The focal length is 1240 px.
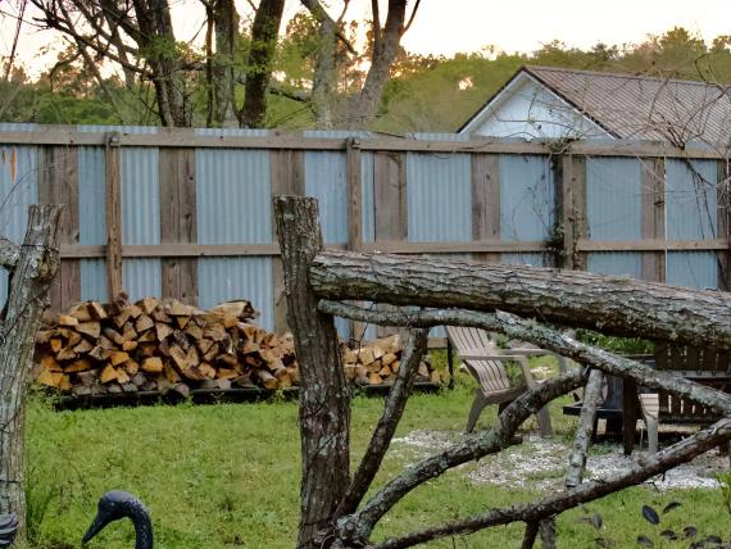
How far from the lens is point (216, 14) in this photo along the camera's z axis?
673 inches

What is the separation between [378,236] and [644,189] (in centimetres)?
362

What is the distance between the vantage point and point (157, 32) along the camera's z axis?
54.7 ft

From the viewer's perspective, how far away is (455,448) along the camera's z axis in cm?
330

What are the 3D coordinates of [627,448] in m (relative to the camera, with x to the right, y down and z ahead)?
(1.68, 1.11, 7.86)

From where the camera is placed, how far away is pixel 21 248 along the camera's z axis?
18.6 ft

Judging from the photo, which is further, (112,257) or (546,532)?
(112,257)

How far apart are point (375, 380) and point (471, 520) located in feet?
27.2

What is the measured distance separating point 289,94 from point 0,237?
12.7 meters

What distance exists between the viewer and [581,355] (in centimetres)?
283

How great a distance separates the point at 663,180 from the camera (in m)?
14.6

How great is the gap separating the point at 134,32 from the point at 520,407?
47.5ft

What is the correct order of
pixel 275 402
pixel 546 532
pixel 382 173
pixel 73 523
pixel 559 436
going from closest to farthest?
pixel 546 532, pixel 73 523, pixel 559 436, pixel 275 402, pixel 382 173

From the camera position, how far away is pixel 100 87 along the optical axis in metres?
19.4

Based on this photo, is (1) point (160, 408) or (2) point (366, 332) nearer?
(1) point (160, 408)

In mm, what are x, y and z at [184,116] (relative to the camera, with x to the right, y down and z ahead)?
(-2419, -2107, 16677)

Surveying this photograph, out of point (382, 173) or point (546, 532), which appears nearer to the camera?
point (546, 532)

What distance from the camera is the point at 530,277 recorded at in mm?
3016

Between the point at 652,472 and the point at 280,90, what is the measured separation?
16.1 metres

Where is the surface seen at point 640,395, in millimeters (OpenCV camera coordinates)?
(1821, 802, 8125)

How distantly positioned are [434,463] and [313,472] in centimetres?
44

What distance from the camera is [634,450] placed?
8300 millimetres

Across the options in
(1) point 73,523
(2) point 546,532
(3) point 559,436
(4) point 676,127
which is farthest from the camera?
(4) point 676,127
